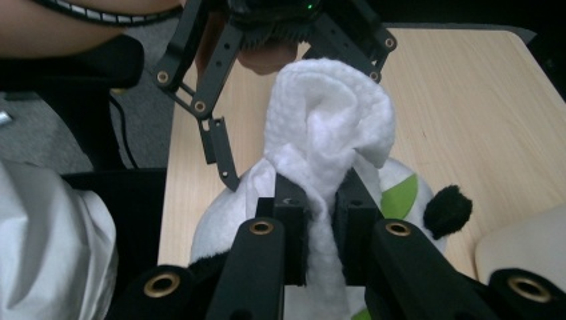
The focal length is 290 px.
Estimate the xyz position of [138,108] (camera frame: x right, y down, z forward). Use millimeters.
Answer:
(-594, -216, 1189)

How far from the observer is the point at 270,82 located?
42.7 centimetres

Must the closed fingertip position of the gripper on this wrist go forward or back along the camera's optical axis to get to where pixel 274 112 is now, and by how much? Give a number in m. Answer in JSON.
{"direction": "back", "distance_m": 0.018}

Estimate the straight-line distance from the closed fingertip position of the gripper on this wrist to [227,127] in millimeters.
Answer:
289

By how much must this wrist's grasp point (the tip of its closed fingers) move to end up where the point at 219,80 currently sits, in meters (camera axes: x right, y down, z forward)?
(-0.040, -0.048, 0.032)

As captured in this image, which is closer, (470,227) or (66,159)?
(470,227)

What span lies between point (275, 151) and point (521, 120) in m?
0.500

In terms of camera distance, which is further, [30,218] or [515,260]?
[30,218]

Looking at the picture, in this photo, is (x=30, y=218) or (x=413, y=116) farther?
(x=413, y=116)

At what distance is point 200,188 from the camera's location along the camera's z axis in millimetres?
340

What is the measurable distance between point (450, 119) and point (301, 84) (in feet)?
1.363

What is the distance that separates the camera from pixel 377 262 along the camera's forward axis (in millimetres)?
70

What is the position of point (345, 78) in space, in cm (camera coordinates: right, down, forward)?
(1.9, -2.5, 8.8)

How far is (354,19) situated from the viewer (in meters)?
0.161

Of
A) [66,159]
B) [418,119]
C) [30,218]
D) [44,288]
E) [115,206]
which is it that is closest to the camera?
[44,288]

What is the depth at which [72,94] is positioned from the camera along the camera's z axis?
0.396 meters

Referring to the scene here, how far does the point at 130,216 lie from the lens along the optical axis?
42.9 cm

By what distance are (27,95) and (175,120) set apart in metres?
1.193

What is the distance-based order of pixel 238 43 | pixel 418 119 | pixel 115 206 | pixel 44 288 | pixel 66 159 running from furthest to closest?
1. pixel 66 159
2. pixel 115 206
3. pixel 418 119
4. pixel 44 288
5. pixel 238 43

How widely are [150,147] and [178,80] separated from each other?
1.062 meters

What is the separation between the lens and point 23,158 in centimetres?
105.2

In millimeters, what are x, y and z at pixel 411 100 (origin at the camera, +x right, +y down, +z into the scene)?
(195, -91, 433)

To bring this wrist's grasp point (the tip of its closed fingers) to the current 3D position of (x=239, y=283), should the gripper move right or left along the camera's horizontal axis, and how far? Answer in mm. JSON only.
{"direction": "left", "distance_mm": 17}

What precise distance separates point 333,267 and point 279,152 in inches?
1.51

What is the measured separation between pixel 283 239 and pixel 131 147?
118.7 cm

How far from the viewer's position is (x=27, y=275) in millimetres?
293

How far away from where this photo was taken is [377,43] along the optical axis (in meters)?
0.163
